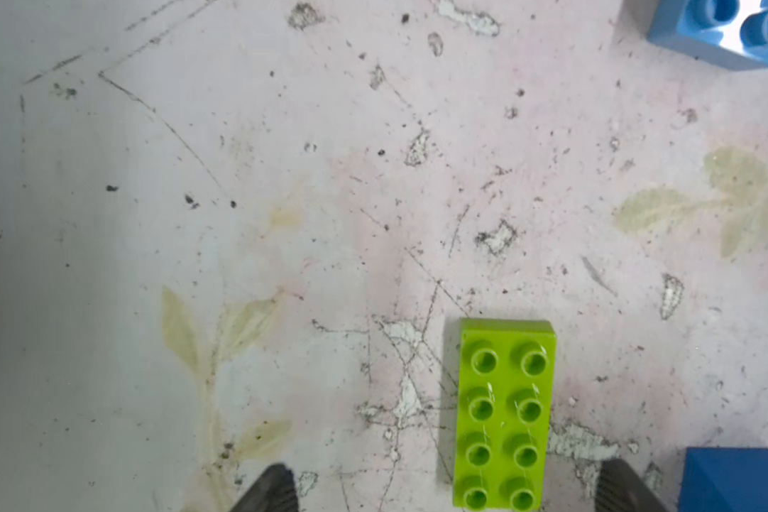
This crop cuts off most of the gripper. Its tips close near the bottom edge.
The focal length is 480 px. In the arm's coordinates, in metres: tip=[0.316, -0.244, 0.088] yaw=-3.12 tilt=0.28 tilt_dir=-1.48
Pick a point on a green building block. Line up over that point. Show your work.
Green building block: at (507, 348)
Spot straight below the gripper: (451, 333)
Gap right in the picture ≈ 0.018 m
Gap up in the picture ≈ -0.001 m
Picture right, in the arm's axes = (cos(yaw), sin(yaw)) = (cos(-3.12), sin(-3.12)) = (-1.000, -0.022)
Picture up, in the arm's axes = (-sin(yaw), cos(yaw)) = (0.022, -1.000)
Move = gap right × picture right + gap up × picture up = 0.018 × (-1.000, -0.022) + (-0.001) × (0.022, -1.000) = (-0.018, 0.001) m
Goal = tip + move = (0.316, -0.244) + (-0.018, 0.001) = (0.298, -0.243) m
Length of the move = √((-0.018)² + 0.001²) = 0.018 m
Lined up before moving (within 0.02 m)? 0.018 < 0.02, so yes
